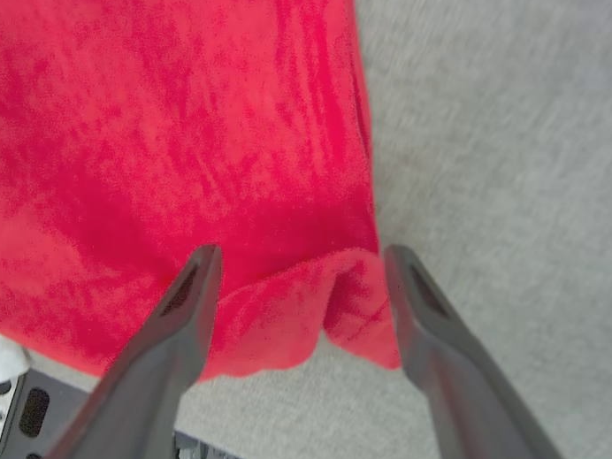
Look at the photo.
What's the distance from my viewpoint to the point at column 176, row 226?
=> 141 mm.
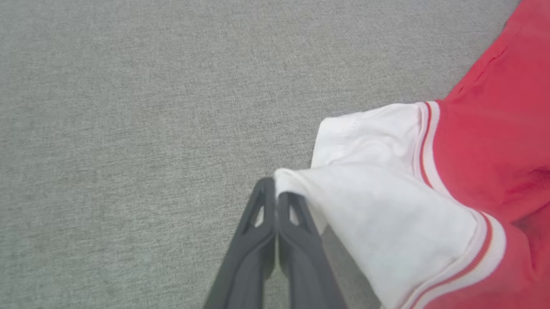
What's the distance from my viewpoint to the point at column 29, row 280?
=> 145 mm.
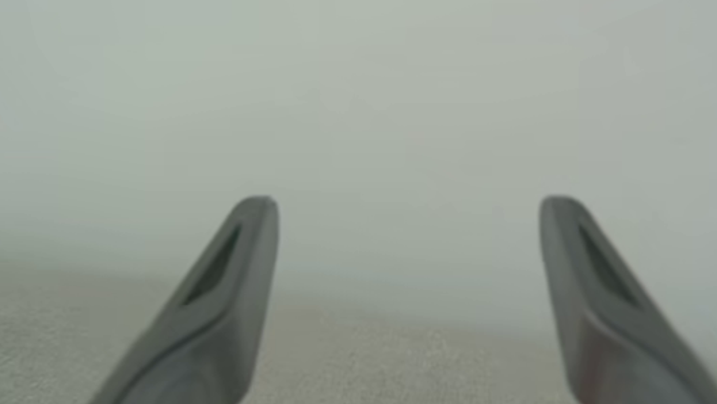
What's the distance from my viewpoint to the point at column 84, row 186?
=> 806 mm.
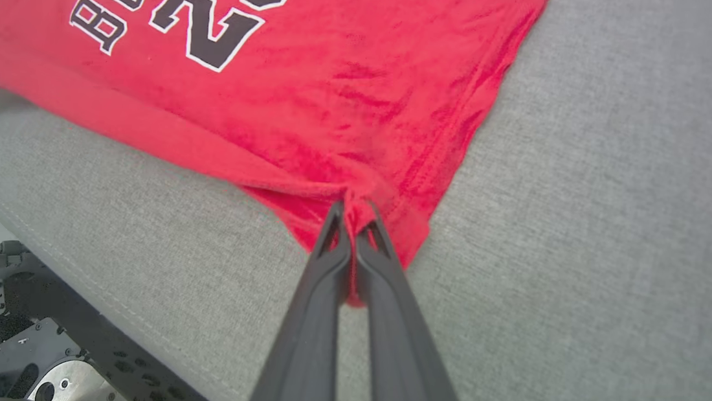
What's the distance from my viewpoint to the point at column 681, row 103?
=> 158 mm.
